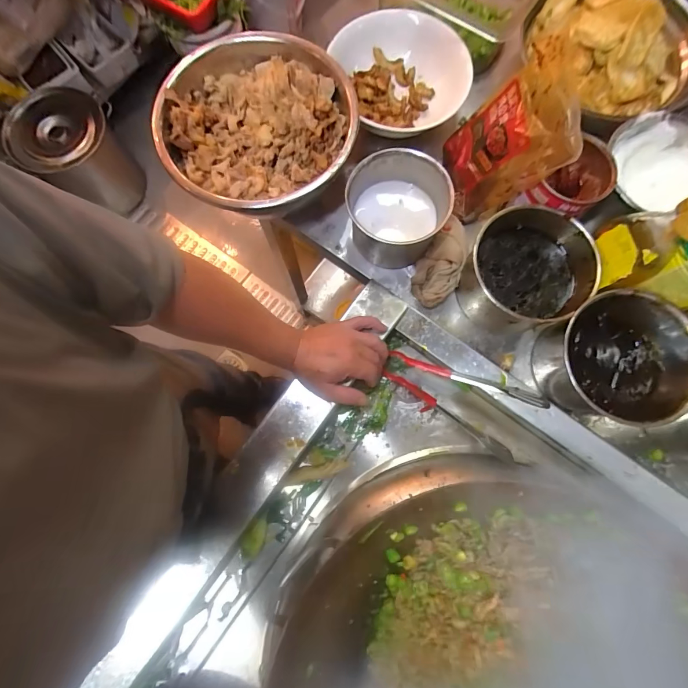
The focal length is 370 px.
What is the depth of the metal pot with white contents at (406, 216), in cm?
53.6
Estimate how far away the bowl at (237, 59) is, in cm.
51.2
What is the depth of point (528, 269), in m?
0.45
